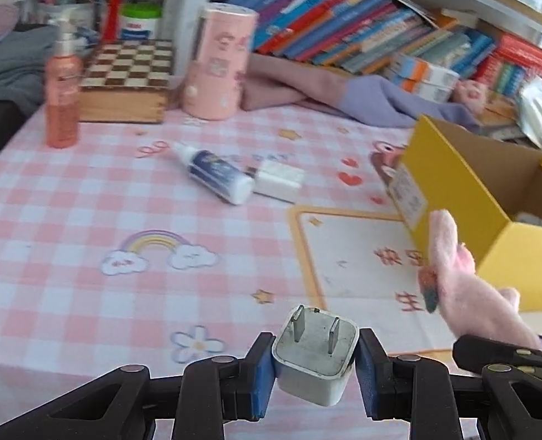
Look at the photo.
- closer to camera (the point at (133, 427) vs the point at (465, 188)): the point at (133, 427)
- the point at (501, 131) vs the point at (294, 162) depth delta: 8.5 inches
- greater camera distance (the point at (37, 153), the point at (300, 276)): the point at (37, 153)
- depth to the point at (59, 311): 11.3 inches
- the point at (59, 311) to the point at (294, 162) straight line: 13.8 inches
